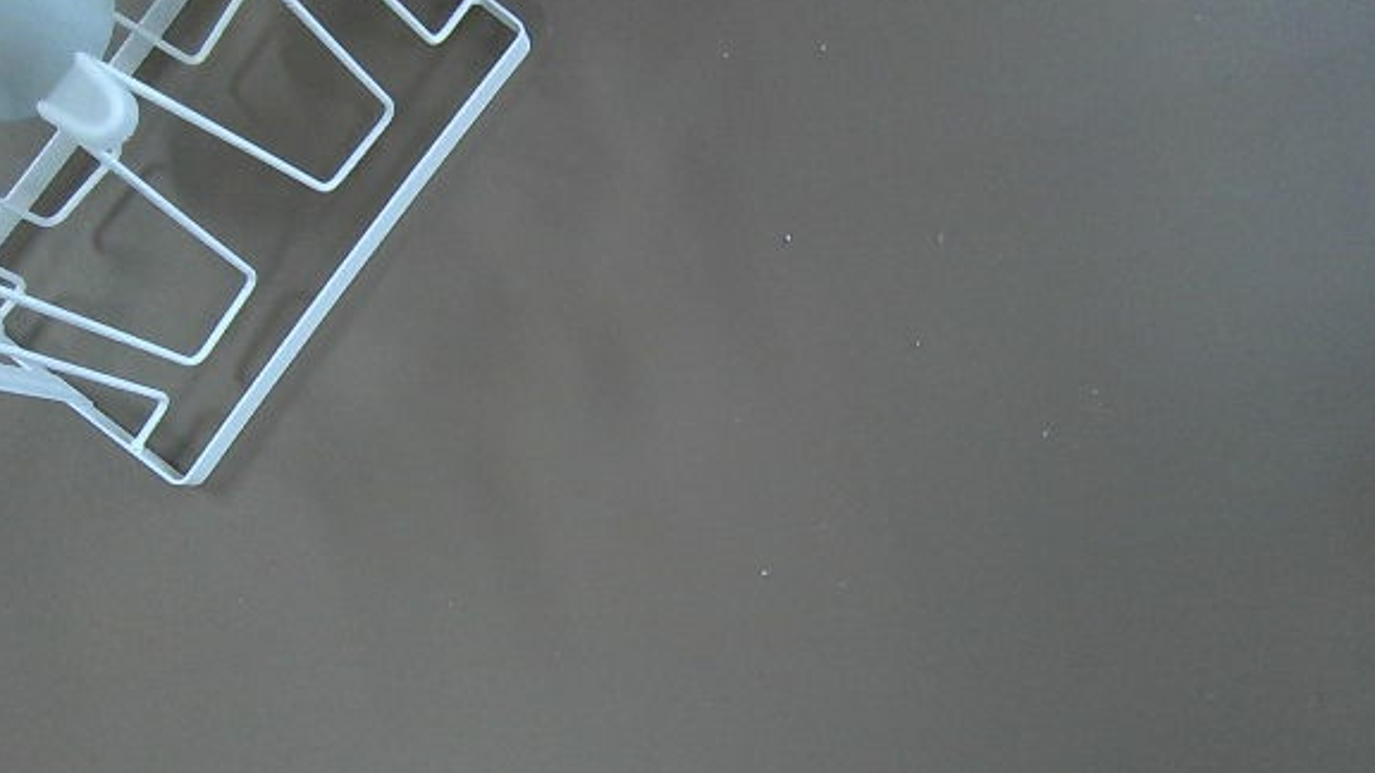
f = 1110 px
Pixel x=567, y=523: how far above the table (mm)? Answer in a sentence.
It's 0 mm up.
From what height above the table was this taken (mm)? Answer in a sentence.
It's 438 mm up.
